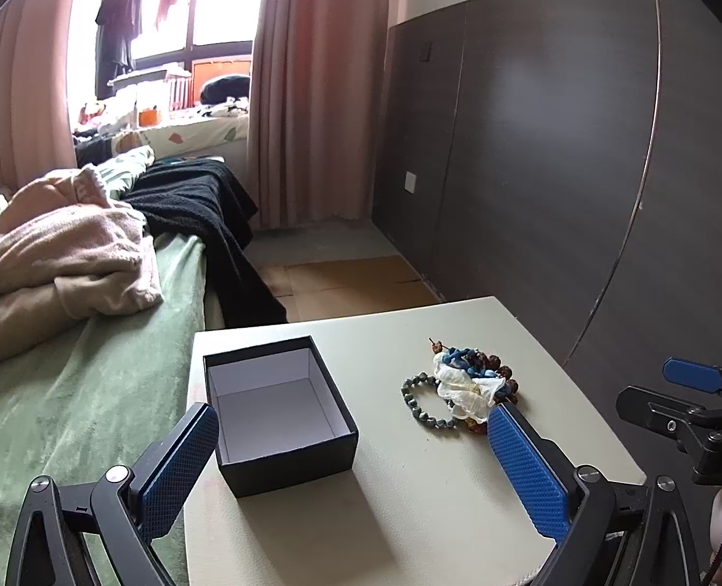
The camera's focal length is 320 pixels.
Prompt: How far apart, point to point, are the cream table at x=402, y=523 and the open black box at x=278, y=410?
[a] 236 millimetres
[b] 364 millimetres
[c] 154 millimetres
[d] 100 millimetres
Response: [c]

Prompt: Depth reading at the open black box at x=278, y=410?
[a] 286 millimetres
[b] 191 millimetres
Response: [a]

Prompt: Kindly provide the distance between the spot at pixel x=537, y=164 and the spot at pixel x=582, y=413.
[a] 460 millimetres
[b] 675 millimetres
Response: [b]

Prompt: Is the cream table at x=402, y=523 nearer to the point the photo was taken from than the spot at pixel x=203, y=222?
[a] Yes
[b] No
Response: [a]

